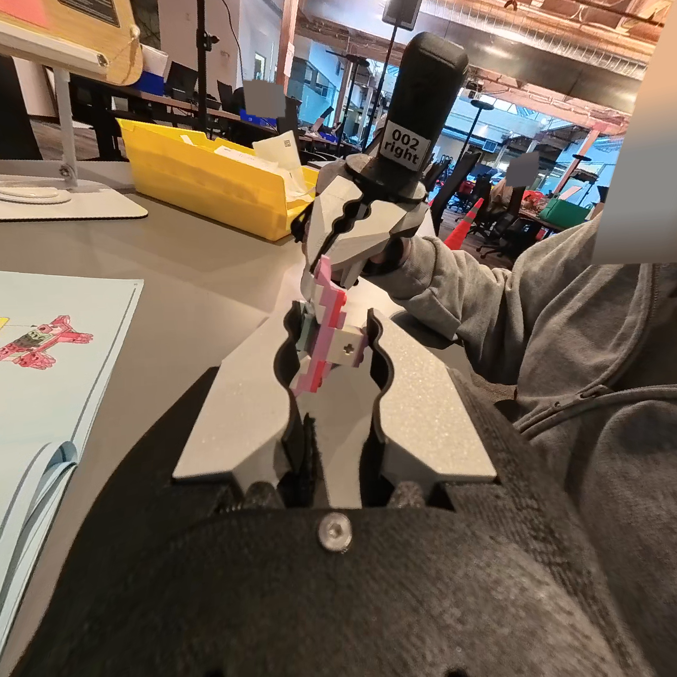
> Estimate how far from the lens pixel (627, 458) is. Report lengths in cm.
Close to 14.9 centimetres.
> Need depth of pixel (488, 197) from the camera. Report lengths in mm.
Its depth is about 4231 millimetres.
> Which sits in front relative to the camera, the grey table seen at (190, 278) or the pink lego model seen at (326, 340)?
Looks like the pink lego model.
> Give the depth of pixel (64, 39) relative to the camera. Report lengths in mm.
I'd estimate 330 millimetres.
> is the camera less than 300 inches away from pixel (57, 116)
Yes.
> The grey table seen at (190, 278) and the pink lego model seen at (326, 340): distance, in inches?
That's roughly 10.3 inches.
